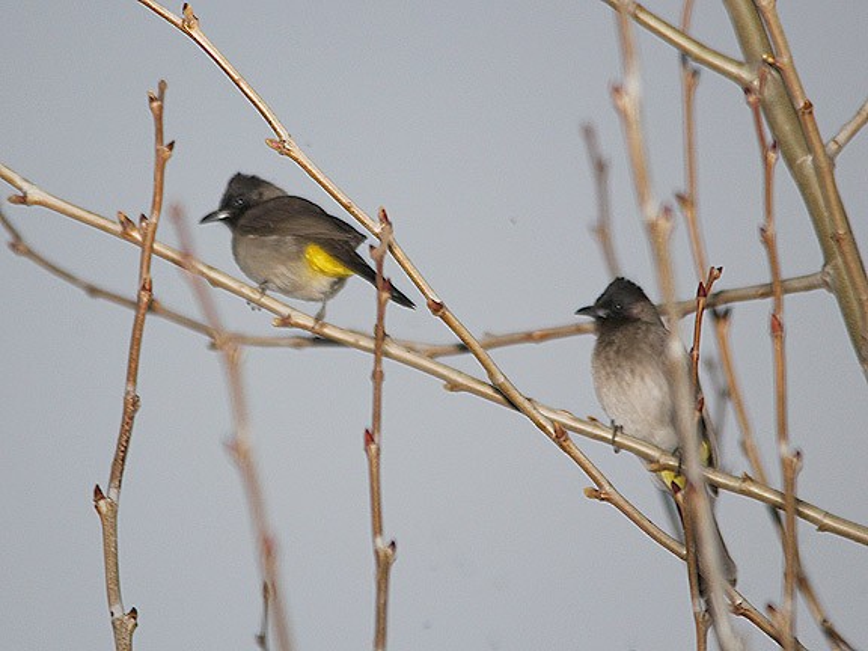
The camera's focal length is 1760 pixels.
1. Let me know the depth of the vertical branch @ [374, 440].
133.2 cm
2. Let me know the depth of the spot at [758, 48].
159.7 cm
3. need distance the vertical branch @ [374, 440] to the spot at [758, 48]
54.8 cm
